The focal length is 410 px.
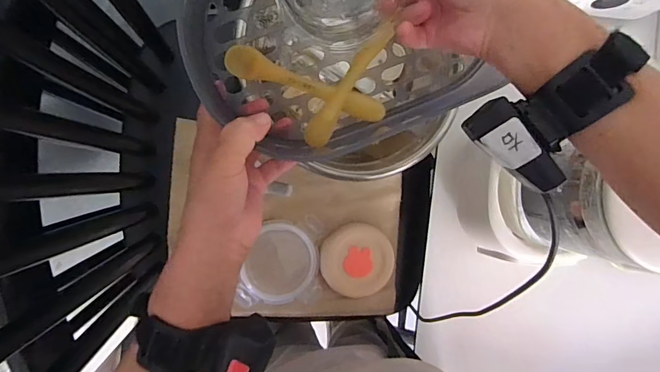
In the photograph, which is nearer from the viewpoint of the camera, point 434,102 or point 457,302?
point 434,102

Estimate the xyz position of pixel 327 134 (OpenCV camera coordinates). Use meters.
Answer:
(-0.002, -0.043, 0.345)

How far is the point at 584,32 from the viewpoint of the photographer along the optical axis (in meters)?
0.241

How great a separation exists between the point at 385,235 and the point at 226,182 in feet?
1.182

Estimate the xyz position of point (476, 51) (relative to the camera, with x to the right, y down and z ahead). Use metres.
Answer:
(0.098, -0.090, 0.278)

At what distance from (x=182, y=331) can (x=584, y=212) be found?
1.107 feet

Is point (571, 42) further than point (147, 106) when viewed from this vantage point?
No

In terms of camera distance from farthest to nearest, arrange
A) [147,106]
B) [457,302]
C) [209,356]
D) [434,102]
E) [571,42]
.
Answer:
[457,302] → [147,106] → [434,102] → [209,356] → [571,42]

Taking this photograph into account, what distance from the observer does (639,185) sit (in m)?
0.243

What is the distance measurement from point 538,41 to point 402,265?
429 mm

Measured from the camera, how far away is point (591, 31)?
24.0 cm

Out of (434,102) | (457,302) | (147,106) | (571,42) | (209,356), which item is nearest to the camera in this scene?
(571,42)

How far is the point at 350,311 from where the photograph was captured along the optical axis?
57.8cm

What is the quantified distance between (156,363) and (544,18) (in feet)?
1.090

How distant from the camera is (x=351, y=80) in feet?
1.134

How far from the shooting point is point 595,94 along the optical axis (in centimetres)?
23.6

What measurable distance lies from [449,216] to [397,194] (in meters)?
0.081

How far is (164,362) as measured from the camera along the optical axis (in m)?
0.282

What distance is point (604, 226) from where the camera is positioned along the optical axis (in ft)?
1.112

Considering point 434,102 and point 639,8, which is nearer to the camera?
point 434,102

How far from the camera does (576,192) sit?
14.20 inches

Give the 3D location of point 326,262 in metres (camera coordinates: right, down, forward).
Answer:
(-0.005, 0.103, 0.564)

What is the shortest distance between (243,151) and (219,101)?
8.5 cm
